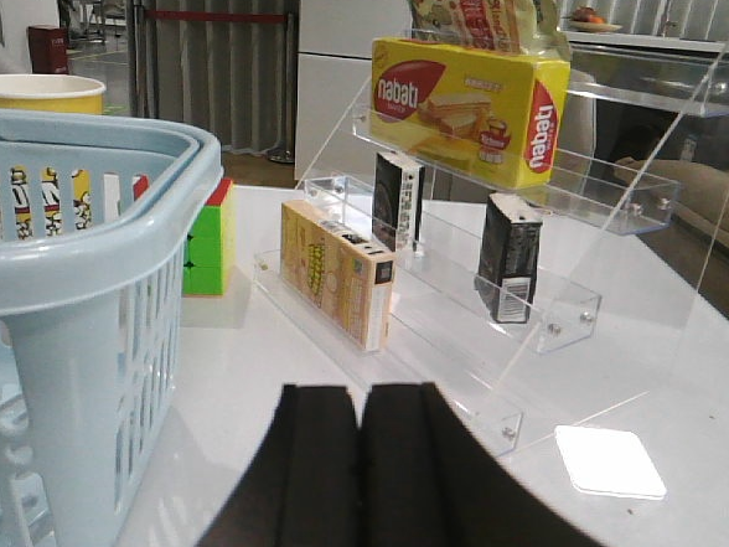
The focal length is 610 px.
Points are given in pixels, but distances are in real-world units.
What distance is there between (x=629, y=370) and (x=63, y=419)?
17.40 inches

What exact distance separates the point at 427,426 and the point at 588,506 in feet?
1.052

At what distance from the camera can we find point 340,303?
514mm

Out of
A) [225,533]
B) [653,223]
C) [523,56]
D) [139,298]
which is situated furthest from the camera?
[523,56]

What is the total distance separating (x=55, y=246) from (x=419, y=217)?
0.347m

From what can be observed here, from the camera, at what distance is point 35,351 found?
0.721 ft

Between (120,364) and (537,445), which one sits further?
(537,445)

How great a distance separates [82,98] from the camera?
521mm

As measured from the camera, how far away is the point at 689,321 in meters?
0.617

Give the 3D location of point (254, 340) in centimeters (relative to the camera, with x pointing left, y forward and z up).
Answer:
(9.3, 51.3, -5.6)

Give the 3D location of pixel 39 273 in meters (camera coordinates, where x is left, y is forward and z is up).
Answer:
(0.105, 0.195, 0.000)

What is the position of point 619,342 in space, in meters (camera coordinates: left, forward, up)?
(-0.232, 0.567, -0.063)

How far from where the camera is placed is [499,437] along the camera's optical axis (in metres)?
0.418

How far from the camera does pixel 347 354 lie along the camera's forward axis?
50.4cm

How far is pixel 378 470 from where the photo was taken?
90mm

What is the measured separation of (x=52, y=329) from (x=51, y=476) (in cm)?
8.0

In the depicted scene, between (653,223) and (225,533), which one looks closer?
(225,533)

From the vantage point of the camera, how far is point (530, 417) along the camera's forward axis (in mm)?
450

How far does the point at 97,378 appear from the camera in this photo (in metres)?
0.246

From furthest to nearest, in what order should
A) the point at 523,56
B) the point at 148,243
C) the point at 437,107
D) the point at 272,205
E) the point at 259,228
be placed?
the point at 272,205
the point at 259,228
the point at 437,107
the point at 523,56
the point at 148,243

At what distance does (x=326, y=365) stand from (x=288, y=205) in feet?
0.540

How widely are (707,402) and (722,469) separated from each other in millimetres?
84

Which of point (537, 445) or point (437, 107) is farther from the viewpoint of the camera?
point (437, 107)
